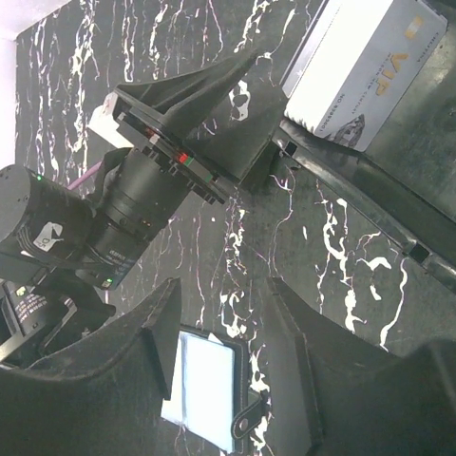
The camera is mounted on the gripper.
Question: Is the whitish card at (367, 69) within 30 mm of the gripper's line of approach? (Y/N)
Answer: N

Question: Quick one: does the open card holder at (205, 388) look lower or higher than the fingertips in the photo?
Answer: lower

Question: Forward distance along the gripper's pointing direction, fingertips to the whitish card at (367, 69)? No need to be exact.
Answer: 14 cm

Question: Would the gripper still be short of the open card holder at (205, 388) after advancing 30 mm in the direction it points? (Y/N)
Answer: Y

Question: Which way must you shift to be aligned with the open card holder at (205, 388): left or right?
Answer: left

